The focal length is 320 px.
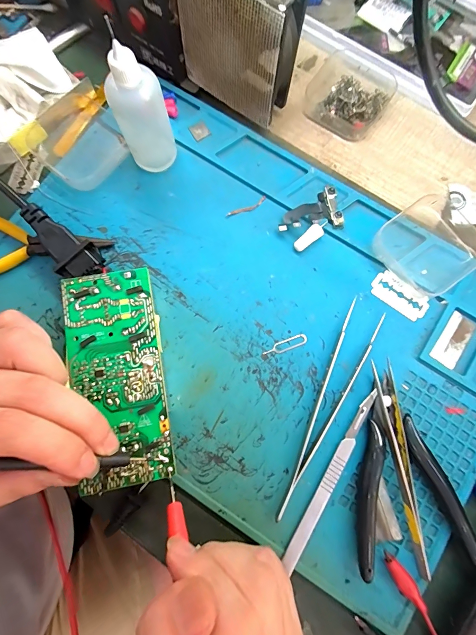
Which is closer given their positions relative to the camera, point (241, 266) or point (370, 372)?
point (370, 372)

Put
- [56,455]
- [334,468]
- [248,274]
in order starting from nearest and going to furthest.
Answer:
[56,455] < [334,468] < [248,274]

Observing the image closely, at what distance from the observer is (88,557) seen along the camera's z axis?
0.424m

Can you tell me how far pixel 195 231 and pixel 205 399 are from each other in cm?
12.7

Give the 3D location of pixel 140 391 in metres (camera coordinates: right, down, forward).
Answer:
(-0.061, 0.046, 0.200)

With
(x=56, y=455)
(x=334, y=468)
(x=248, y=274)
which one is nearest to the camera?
(x=56, y=455)

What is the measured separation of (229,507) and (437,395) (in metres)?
0.160

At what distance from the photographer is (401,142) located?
270 mm

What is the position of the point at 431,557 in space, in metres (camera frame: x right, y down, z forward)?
(0.122, 0.152, 0.198)

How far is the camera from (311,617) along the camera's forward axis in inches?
7.64

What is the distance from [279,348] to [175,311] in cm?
8.0

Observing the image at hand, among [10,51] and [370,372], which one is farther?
[10,51]

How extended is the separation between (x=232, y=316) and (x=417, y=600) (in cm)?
20.9

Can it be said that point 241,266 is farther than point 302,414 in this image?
Yes

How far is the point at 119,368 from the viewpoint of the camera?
0.202 meters

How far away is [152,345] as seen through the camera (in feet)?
0.679

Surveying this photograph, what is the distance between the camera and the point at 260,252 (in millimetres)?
246

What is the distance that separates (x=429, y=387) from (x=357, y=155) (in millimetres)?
191

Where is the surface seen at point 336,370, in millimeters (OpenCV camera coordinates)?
(70, 38, 226)

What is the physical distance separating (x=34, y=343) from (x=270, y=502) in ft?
0.555

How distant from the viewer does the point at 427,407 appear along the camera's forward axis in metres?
0.219

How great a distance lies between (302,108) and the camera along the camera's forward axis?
27.4 centimetres

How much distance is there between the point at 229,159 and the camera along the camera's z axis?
0.852 ft
